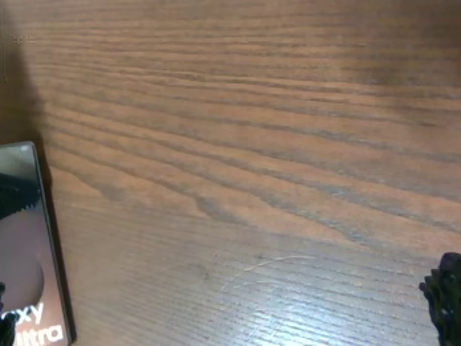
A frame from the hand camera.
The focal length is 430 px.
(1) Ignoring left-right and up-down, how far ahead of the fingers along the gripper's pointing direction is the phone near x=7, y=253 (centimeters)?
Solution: 18.7
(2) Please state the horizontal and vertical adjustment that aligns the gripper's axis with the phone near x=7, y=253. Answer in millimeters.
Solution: 147 left, then 132 down
